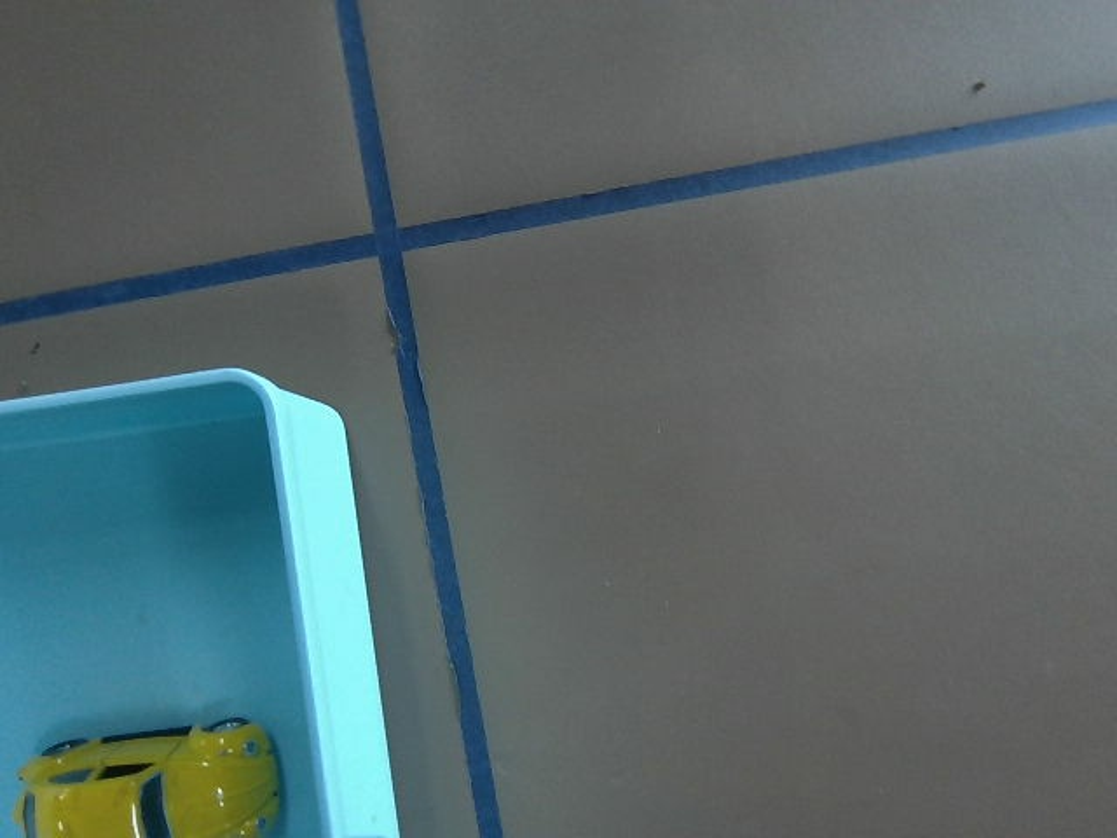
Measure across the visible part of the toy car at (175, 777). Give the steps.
Physical size ≈ 10.5 cm
Endpoints: (20, 777), (276, 777)
Apparent size = 276 - 20 = 256 px
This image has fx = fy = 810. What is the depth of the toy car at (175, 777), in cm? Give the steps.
Depth = focal length × physical size / apparent size = 810 × 10.5 / 256 = 33.2 cm
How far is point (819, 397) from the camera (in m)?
0.345
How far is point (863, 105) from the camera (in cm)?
34.4
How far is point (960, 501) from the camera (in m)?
0.344
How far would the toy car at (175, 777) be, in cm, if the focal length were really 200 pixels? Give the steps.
Depth = focal length × physical size / apparent size = 200 × 10.5 / 256 = 8.2 cm
